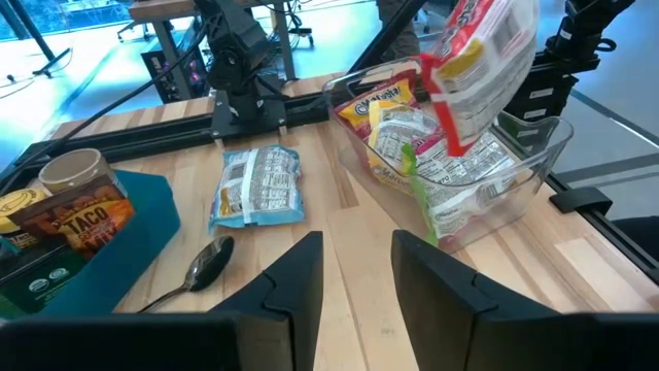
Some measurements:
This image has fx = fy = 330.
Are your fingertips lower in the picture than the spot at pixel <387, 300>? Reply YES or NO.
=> NO.
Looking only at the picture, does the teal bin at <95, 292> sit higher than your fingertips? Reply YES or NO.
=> NO.
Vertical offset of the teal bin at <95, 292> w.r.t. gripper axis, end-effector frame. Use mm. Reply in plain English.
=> The up/down offset of the teal bin from the tool axis, in the gripper's frame, is 144 mm down.
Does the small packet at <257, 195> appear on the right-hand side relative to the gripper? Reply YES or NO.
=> NO.
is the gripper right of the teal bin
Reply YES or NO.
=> YES.
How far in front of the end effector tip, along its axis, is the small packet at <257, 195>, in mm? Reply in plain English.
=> The small packet at <257, 195> lies ahead of the gripper tips, along the gripper axis, by 271 mm.
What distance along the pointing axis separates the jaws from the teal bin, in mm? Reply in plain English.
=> In the pointing direction, the distance still to close between the jaws and the teal bin is 164 mm.
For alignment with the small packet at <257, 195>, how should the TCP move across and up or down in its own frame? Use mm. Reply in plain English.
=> In gripper coordinates, pointing the fingers straight at the small packet at <257, 195> calls for a shift of 98 mm left and 86 mm down.
